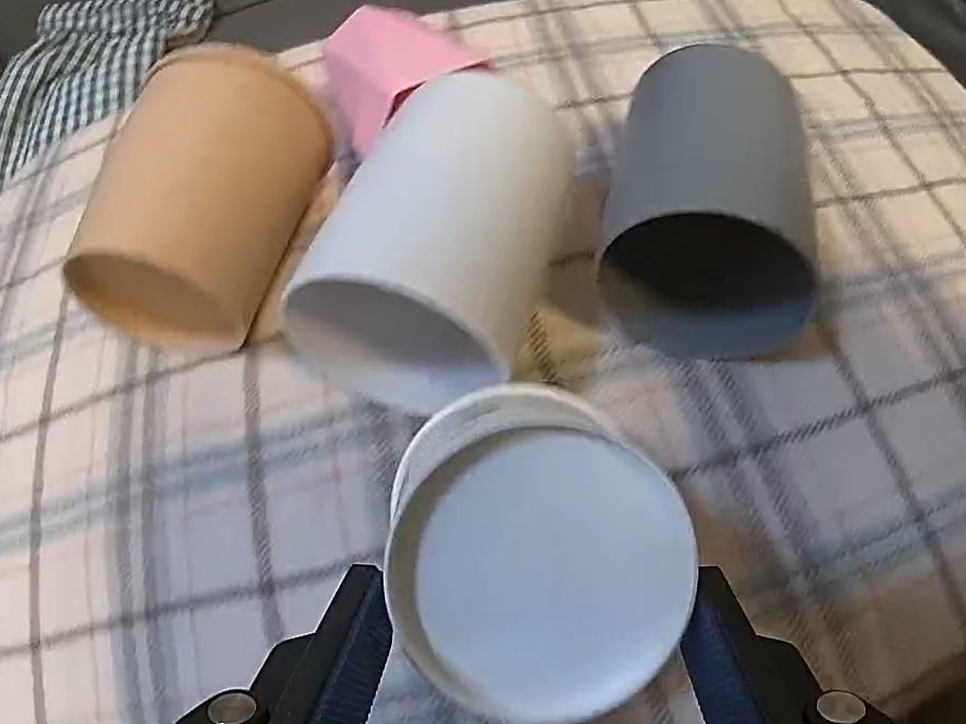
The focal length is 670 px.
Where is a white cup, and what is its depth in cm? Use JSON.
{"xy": [416, 284], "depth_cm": 15.8}
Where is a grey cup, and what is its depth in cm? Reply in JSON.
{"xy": [710, 211], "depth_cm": 16.6}
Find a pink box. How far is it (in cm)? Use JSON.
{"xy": [380, 55], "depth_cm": 22.5}
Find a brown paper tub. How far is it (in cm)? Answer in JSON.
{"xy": [212, 172], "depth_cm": 18.4}
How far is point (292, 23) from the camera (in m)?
0.686
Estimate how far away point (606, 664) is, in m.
0.098
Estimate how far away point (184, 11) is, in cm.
66.0
